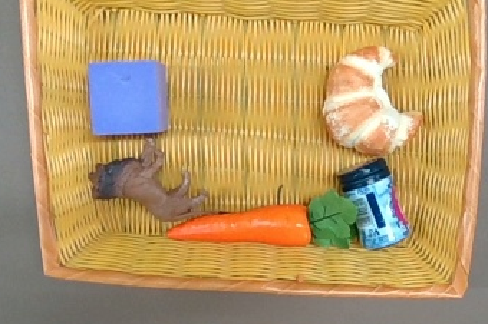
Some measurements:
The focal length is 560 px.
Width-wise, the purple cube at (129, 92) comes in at 67mm.
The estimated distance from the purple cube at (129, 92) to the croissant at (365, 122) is 210mm.
